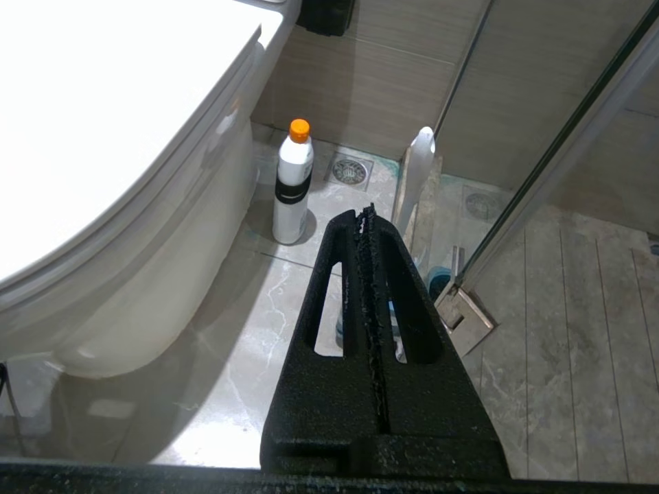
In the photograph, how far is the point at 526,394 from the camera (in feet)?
2.518

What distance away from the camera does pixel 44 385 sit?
2.250ft

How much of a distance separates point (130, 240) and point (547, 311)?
770 mm

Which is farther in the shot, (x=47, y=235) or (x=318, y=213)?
(x=318, y=213)

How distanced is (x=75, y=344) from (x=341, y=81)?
71.0 cm

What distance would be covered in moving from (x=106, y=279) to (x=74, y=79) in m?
0.214

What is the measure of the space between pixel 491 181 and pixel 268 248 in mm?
539

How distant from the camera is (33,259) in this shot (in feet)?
1.094

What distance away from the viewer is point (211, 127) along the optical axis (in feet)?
1.612

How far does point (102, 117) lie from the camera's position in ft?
1.391

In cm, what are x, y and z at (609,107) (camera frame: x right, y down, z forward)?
(19.1, -9.5, 30.8)

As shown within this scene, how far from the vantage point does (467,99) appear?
88.3 cm

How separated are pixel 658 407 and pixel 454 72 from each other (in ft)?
2.331

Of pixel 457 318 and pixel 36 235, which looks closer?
pixel 36 235

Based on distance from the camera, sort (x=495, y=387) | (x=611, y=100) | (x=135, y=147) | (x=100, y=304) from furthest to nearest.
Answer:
(x=495, y=387), (x=100, y=304), (x=135, y=147), (x=611, y=100)

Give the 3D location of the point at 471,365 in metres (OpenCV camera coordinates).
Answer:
(0.244, 0.204, 0.778)

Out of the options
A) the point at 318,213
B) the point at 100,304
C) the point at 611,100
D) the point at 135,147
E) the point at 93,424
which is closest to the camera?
the point at 611,100

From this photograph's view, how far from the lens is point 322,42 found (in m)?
0.893

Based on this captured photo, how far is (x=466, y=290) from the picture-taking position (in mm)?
492

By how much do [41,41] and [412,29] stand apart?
0.614 meters

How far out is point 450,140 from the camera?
37.98 inches

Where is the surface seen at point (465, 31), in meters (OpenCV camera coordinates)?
(0.246, -0.393, 0.817)

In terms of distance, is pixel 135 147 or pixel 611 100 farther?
pixel 135 147
